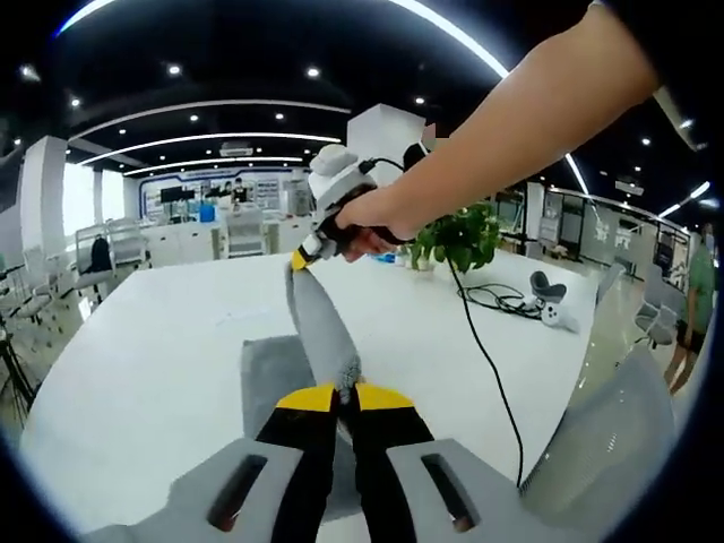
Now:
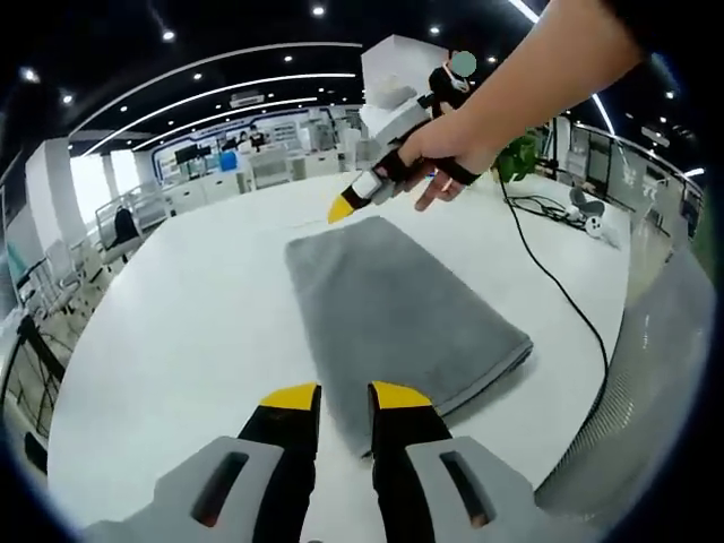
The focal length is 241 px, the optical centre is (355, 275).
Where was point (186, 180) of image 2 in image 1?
[166, 220]
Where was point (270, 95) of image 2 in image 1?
[259, 150]
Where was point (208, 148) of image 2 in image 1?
[192, 192]
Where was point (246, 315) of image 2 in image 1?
[187, 407]
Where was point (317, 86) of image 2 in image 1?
[303, 147]
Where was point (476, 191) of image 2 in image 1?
[433, 282]
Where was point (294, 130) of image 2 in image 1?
[277, 188]
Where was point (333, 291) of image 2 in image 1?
[259, 400]
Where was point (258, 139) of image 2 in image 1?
[241, 193]
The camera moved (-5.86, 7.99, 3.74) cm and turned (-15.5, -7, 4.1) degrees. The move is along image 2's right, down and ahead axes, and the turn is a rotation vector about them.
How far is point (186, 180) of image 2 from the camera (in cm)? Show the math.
In image 1: (166, 220)
Lens distortion: too large to triangulate
Depth: about 435.8 cm
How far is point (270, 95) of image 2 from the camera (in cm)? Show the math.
In image 1: (259, 150)
Lens distortion: too large to triangulate
Depth: about 474.7 cm
